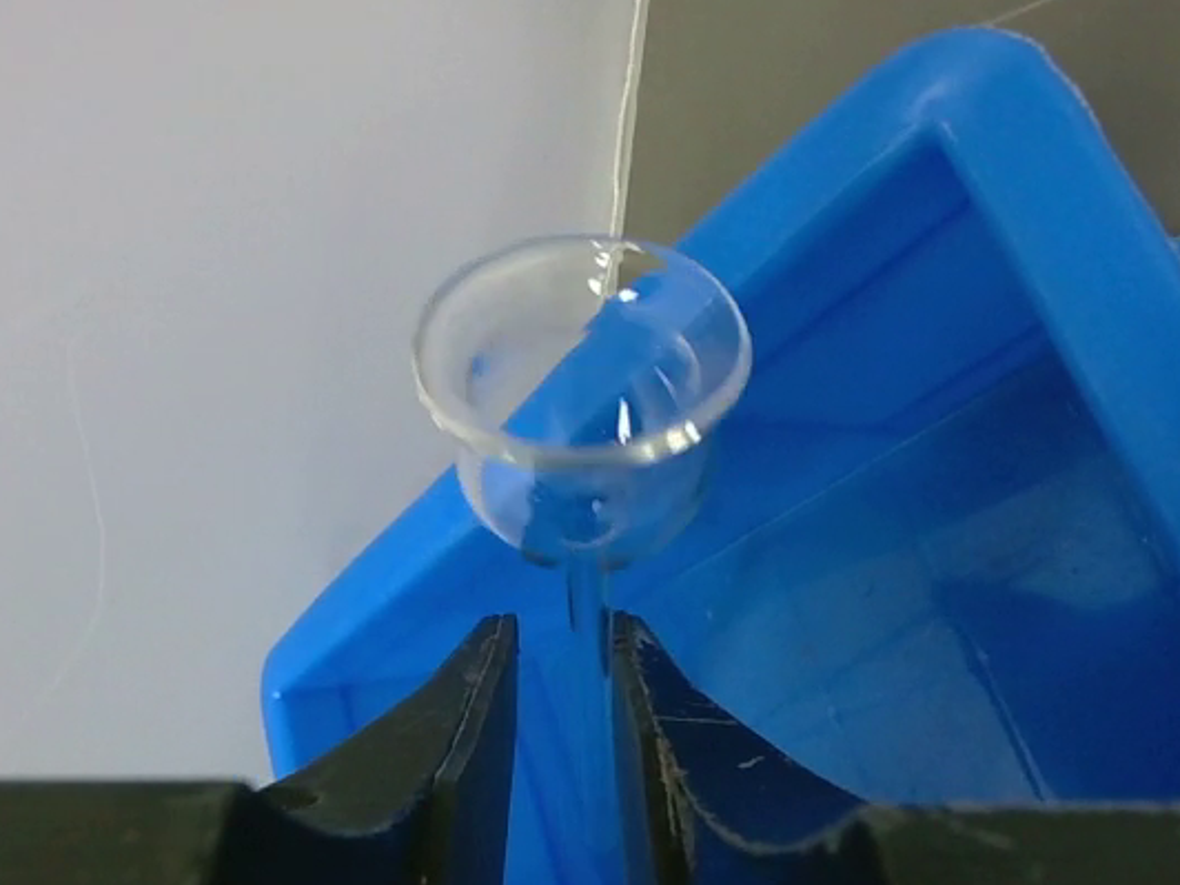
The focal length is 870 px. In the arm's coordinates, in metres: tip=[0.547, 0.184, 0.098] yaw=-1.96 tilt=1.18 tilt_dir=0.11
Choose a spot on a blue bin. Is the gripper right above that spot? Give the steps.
Blue bin: pixel (959, 575)
Spot straight below the gripper: (784, 628)
Error right in the image ≈ 0.040 m
Error up in the image ≈ 0.011 m
Image right, in the arm's axes = (cos(yaw), sin(yaw)) = (cos(-1.96), sin(-1.96)) = (-0.379, -0.925)
Image up, in the arm's axes = (-sin(yaw), cos(yaw)) = (0.925, -0.379)
Move = error right * image right + error up * image up = 0.040 * (-0.379, -0.925) + 0.011 * (0.925, -0.379) = (-0.005, -0.041) m
Target = tip + move = (0.547, 0.184) + (-0.005, -0.041) = (0.542, 0.143) m
Length of the move = sqrt((-0.005)^2 + (-0.041)^2) = 0.041 m
Lined up (within 0.02 m)? 0.041 >= 0.02, so no
